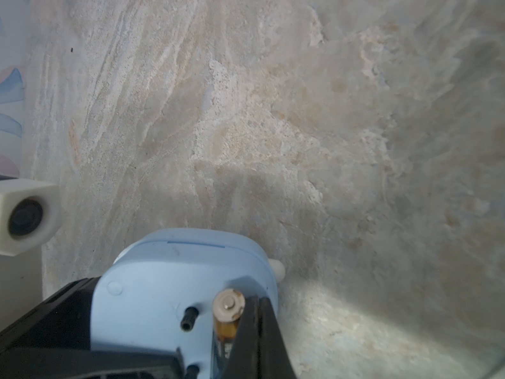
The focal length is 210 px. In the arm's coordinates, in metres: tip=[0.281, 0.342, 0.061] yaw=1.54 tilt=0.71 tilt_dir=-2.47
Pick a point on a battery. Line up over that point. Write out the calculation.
Battery: at (228, 304)
Spot straight below the gripper: (299, 278)
Gap right in the picture ≈ -0.008 m
Gap up in the picture ≈ 0.006 m (measured parallel to the ground, though from here the point appears below the landing spot)
Picture right, in the arm's axes = (cos(yaw), sin(yaw)) = (cos(1.54), sin(1.54)) = (0.031, 1.000)
Picture up, in the arm's axes = (-sin(yaw), cos(yaw)) = (-1.000, 0.031)
Move = gap right · picture right + gap up · picture up = -0.008 · (0.031, 1.000) + 0.006 · (-1.000, 0.031) = (-0.006, -0.008) m
Target = tip + move = (0.281, 0.342) + (-0.006, -0.008) = (0.275, 0.334) m
Distance to move = √((-0.006)² + (-0.008)²) = 0.010 m
Already lined up (within 0.02 m)? 0.010 < 0.02, so yes
